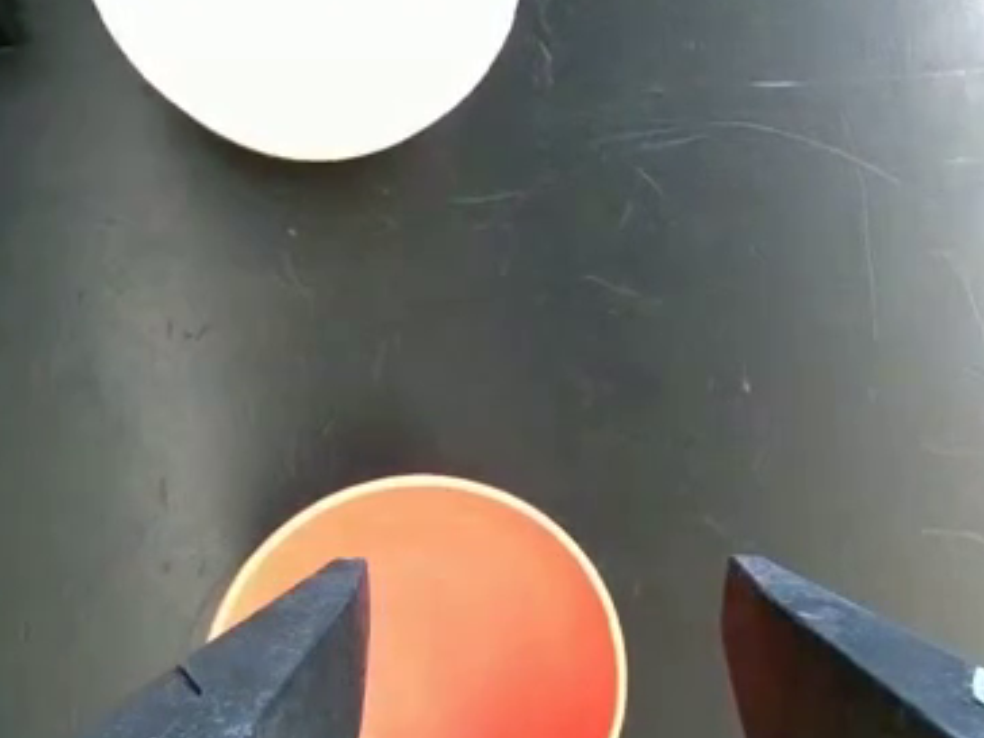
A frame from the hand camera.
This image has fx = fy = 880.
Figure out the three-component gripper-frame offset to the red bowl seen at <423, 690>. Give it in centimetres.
3.7 left, 16.2 down, 21.0 forward
